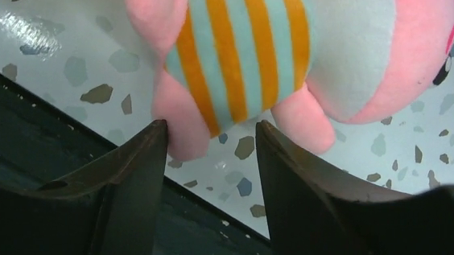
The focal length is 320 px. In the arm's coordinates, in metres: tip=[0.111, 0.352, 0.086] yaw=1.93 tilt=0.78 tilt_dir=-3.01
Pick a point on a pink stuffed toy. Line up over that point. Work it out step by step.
Pink stuffed toy: at (336, 29)
Where the gripper would land: (208, 123)
Gap right in the picture: about 0.062 m
Gap up in the picture: about 0.045 m
Picture right, in the arm's axes = (cos(yaw), sin(yaw)) = (cos(1.93), sin(1.93)) = (-0.352, 0.936)
Picture up, in the arm's axes = (-sin(yaw), cos(yaw)) = (-0.936, -0.352)
Move = gap right * picture right + gap up * picture up = 0.062 * (-0.352, 0.936) + 0.045 * (-0.936, -0.352) = (-0.064, 0.042) m
Target = tip + move = (0.111, 0.352) + (-0.064, 0.042) = (0.047, 0.394) m
Distance to move = sqrt((-0.064)^2 + 0.042^2) = 0.077 m
Lined up before moving (within 0.02 m)? 0.077 >= 0.02, so no
